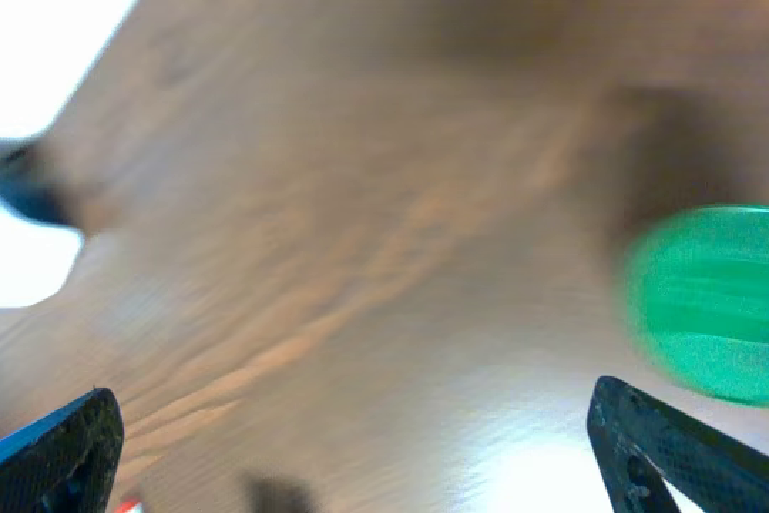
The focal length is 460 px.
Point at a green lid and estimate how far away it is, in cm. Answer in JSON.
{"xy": [715, 272], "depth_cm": 14.7}
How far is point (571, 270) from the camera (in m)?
0.244
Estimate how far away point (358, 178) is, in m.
0.303
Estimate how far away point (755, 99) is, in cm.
20.8
